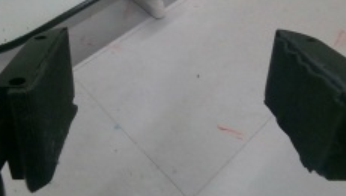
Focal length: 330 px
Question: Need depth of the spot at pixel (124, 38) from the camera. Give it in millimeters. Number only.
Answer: 197

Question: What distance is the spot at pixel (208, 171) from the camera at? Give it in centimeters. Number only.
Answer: 15.9

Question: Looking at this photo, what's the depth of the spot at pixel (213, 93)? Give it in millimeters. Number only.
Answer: 183

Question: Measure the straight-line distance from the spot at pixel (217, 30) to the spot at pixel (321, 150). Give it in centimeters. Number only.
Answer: 13.4

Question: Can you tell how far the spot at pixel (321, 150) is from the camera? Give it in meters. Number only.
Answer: 0.088

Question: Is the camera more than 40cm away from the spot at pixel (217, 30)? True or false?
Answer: false

